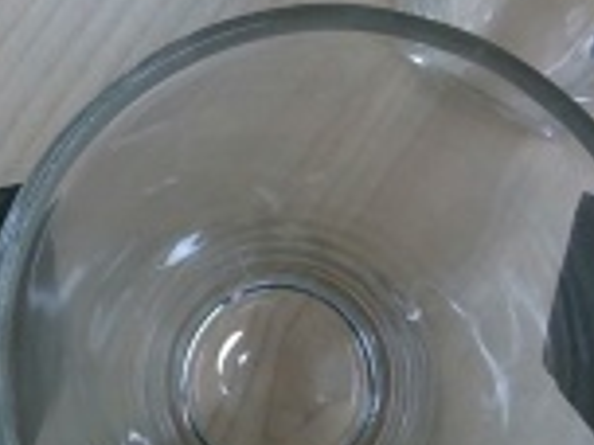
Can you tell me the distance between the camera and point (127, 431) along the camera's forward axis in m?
0.17

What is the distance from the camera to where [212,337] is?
0.18 meters

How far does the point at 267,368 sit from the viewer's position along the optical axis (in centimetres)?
18.0

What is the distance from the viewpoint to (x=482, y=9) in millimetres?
182

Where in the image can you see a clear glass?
(334, 353)

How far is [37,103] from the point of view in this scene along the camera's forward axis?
0.19m

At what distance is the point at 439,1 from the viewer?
0.19 m

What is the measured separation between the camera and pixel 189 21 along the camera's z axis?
0.650ft

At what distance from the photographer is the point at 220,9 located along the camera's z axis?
0.20 meters
